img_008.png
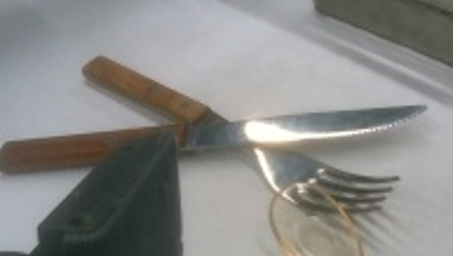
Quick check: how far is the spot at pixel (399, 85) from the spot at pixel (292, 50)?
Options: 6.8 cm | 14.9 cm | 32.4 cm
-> 6.8 cm
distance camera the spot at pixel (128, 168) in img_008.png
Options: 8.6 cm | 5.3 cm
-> 8.6 cm
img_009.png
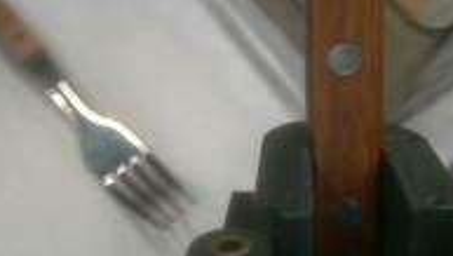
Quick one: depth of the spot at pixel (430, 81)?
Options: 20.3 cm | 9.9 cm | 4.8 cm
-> 20.3 cm
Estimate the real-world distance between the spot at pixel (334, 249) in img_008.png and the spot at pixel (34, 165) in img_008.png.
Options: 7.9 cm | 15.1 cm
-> 15.1 cm
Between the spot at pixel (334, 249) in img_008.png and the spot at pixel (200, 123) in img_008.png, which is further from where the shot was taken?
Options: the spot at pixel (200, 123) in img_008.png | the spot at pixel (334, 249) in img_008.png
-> the spot at pixel (200, 123) in img_008.png
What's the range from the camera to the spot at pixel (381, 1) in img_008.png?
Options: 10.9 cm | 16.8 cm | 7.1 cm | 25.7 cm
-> 25.7 cm
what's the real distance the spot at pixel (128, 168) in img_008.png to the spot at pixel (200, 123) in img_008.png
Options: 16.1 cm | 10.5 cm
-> 16.1 cm
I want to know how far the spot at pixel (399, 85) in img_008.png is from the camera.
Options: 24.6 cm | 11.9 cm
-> 24.6 cm
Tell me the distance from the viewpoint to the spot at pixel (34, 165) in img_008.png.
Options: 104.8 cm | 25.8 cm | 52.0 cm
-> 25.8 cm
